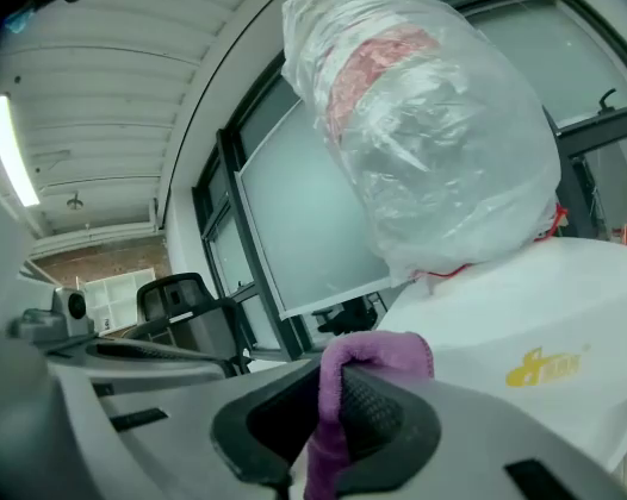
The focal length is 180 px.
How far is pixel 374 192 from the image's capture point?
16.4 centimetres

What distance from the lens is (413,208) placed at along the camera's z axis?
135mm

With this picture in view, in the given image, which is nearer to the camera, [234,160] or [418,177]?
[418,177]

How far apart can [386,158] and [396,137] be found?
0.020 metres

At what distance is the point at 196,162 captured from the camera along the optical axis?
1.804 m

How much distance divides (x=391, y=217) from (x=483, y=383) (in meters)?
0.151

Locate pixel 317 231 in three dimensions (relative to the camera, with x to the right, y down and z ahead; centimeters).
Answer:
(2.2, -10.4, 100.8)

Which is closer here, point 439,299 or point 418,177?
point 418,177

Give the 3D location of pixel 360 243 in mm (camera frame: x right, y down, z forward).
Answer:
(227, -34, 854)

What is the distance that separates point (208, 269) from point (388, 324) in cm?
213.2

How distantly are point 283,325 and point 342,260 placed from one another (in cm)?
70.4

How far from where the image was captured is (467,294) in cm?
12.5

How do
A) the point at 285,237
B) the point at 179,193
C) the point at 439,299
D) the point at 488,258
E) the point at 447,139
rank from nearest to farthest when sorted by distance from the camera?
1. the point at 447,139
2. the point at 488,258
3. the point at 439,299
4. the point at 285,237
5. the point at 179,193

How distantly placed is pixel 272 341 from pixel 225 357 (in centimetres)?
96.4

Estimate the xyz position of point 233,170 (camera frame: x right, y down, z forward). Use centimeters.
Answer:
(-69.8, -68.8, 146.9)

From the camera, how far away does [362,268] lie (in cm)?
85.8

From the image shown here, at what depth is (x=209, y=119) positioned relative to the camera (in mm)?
1407

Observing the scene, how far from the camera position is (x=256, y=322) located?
1.737 meters

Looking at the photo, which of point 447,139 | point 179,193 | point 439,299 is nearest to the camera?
point 447,139

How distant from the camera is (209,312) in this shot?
687 millimetres

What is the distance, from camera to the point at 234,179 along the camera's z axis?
145.1 cm

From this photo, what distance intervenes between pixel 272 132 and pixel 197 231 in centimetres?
145.4

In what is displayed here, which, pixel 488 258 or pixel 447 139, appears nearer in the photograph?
pixel 447 139
